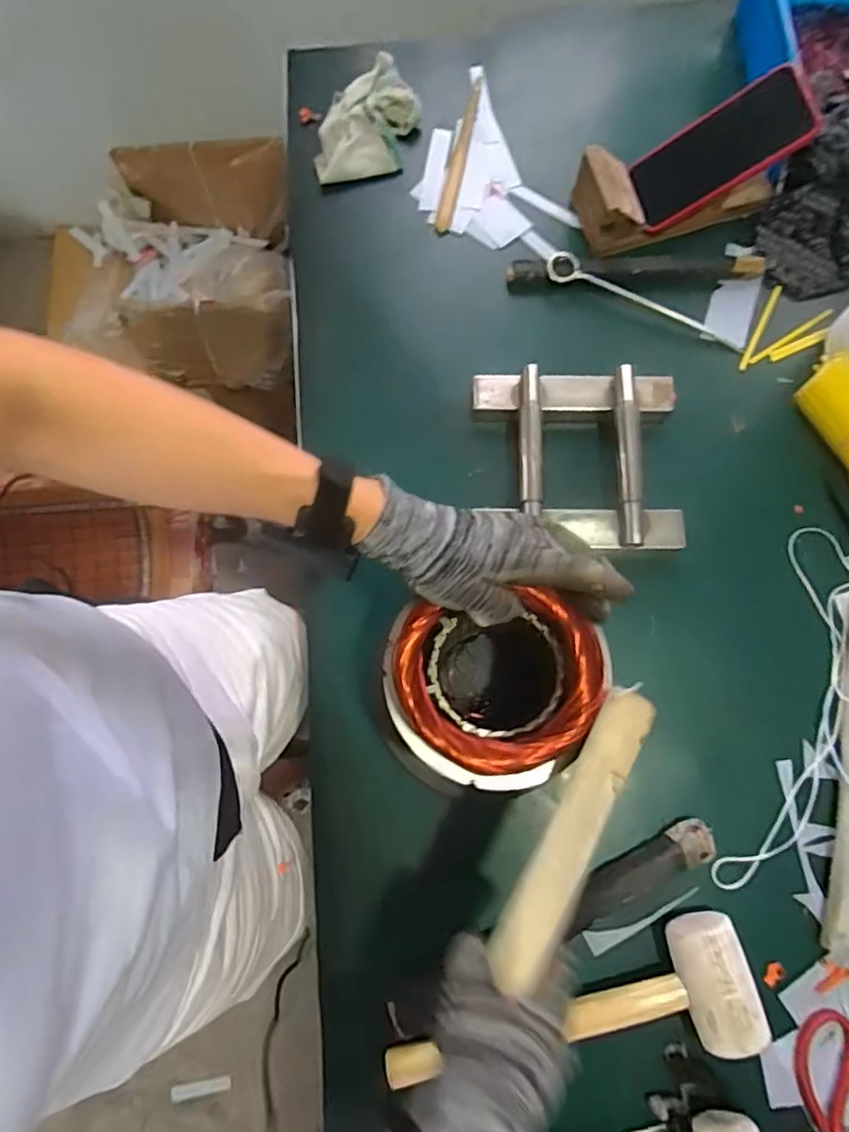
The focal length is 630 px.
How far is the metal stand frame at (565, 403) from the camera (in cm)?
60.4
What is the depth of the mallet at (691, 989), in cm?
49.0
